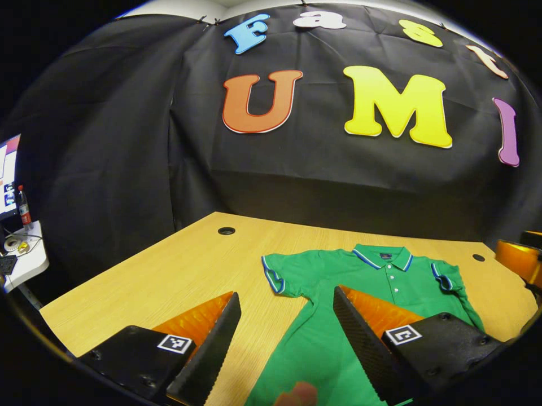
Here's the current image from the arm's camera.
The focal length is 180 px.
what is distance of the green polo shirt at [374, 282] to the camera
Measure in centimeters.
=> The camera is 29.0 cm from the green polo shirt at [374, 282].
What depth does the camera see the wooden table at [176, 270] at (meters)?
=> Depth: 0.320 m.
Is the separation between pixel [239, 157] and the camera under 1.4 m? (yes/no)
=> yes
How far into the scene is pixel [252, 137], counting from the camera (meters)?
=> About 0.535 m.
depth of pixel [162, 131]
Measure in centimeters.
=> Its depth is about 59.3 cm.
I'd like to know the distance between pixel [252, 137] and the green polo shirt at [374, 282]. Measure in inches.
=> Around 21.7 in, point to point.
